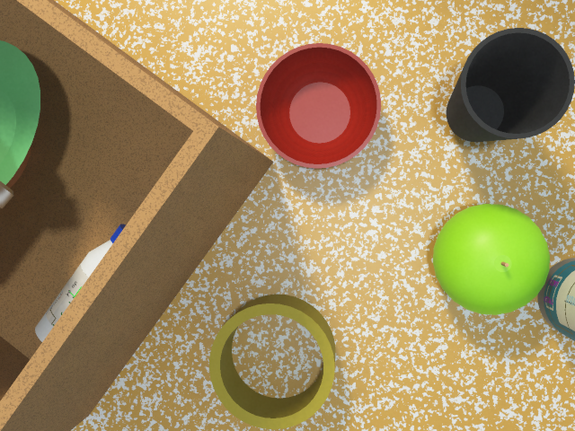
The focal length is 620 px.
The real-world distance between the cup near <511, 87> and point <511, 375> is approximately 22.1cm.
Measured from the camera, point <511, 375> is 48.4cm away.
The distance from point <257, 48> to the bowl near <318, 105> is 6.8cm.
